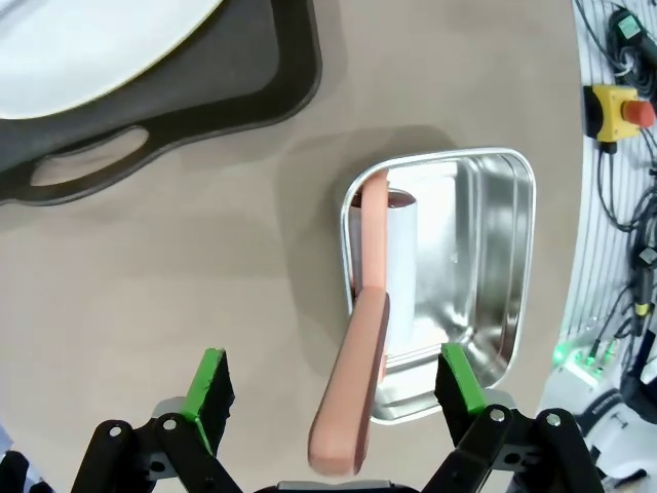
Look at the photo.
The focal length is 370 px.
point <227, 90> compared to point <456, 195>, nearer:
Point <227, 90>
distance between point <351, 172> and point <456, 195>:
8.1 cm
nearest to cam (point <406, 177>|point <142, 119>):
Point <142, 119>
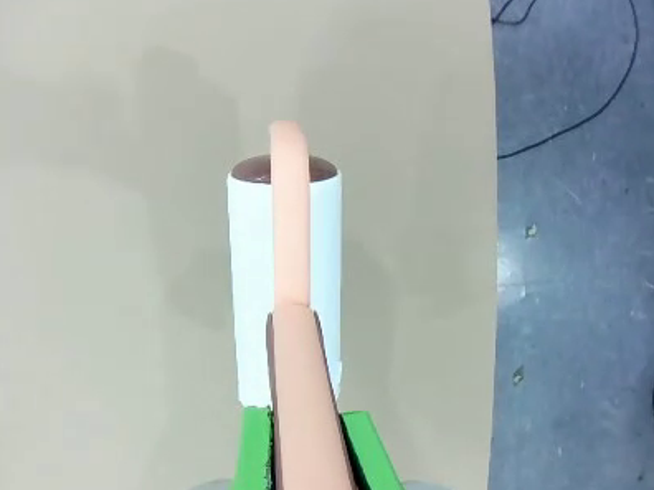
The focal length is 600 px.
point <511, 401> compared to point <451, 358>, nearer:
Point <451, 358>
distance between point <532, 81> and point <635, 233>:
41.9 cm
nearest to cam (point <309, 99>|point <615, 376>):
Point <309, 99>
